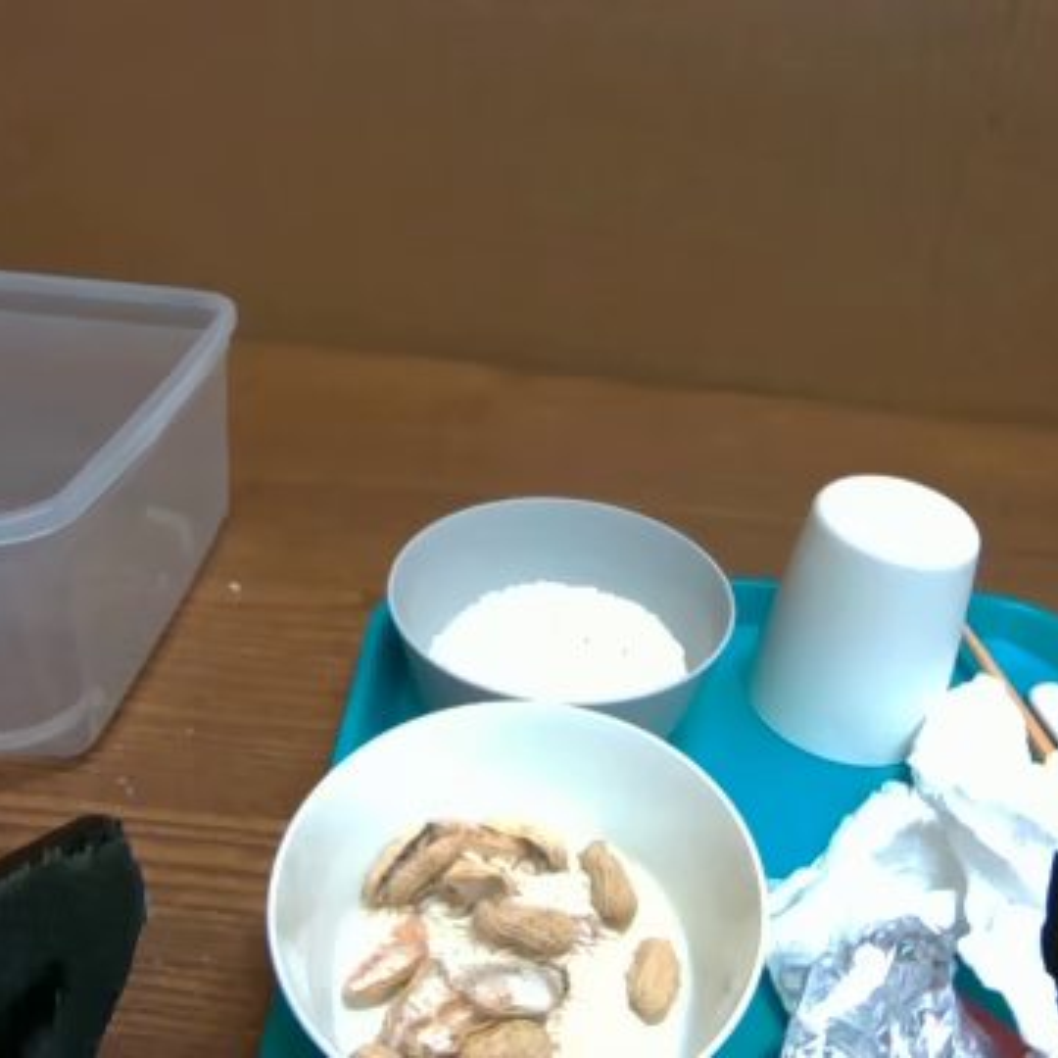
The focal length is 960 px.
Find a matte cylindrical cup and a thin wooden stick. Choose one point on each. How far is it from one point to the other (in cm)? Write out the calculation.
Matte cylindrical cup: pixel (865, 627), depth ≈ 31.5 cm
Thin wooden stick: pixel (1000, 677), depth ≈ 35.3 cm
Offset in the image plane ≈ 6.5 cm
Depth offset = 35.3 − 31.5 = 3.8 cm
Total distance = √(offset in the image plane² + depth offset²) = √(6.5² + 3.8²) = 7.5 cm
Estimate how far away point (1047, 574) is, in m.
0.469
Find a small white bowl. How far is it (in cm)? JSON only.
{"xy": [551, 765], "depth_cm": 28.2}
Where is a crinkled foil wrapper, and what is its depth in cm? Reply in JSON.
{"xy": [877, 1000], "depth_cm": 23.2}
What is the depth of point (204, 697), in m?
0.336
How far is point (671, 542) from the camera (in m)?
0.362
